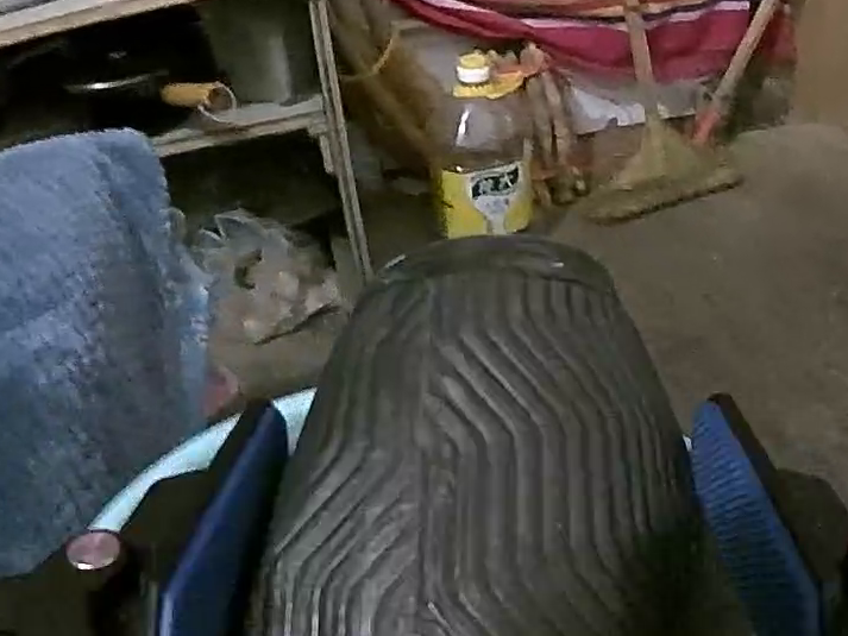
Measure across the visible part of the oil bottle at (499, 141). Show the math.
Real size ≈ 13.8 cm
Opposite edges: (443, 143), (531, 141)
Size in the image = √((531 − 443)² + (143 − 141)²) = 88 px
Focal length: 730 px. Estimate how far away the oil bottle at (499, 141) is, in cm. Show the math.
Depth = focal length × real size ÷ size in the image = 730 × 13.8 ÷ 88 = 114.5 cm
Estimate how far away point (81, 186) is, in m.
0.440
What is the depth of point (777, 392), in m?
0.910
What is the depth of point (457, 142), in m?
1.113
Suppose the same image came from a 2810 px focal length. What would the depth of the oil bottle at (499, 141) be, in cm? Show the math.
Depth = focal length × real size ÷ size in the image = 2810 × 13.8 ÷ 88 = 440.7 cm
